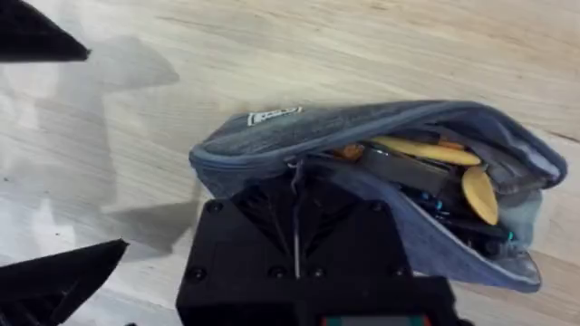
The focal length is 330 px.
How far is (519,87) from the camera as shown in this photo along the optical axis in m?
0.254

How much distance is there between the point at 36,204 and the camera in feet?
0.914

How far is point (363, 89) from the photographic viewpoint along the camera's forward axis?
0.261 meters

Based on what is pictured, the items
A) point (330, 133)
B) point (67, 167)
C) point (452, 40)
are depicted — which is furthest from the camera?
point (67, 167)

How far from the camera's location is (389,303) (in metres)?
0.098

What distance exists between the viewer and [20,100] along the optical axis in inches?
10.89

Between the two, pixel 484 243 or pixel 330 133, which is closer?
pixel 330 133

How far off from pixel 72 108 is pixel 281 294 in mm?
263

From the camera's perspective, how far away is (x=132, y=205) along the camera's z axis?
0.274m

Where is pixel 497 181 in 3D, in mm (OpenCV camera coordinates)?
(145, 17, 236)

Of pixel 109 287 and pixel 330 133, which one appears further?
pixel 109 287

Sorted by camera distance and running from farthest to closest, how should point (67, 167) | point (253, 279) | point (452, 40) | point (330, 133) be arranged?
point (67, 167) > point (452, 40) > point (330, 133) > point (253, 279)

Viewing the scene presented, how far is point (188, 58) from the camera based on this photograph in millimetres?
268

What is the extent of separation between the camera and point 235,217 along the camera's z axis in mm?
142

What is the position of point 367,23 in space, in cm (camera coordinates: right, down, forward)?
(5.7, -10.6, 25.9)

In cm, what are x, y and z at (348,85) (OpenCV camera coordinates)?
(4.3, -5.7, 26.1)

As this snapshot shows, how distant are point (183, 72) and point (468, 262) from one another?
0.244 m

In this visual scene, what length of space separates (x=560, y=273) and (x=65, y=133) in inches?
16.23

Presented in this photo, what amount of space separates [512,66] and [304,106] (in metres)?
0.162

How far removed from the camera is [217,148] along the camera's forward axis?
7.79 inches

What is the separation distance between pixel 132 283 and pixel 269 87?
0.652 ft

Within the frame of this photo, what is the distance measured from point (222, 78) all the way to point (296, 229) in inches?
6.73
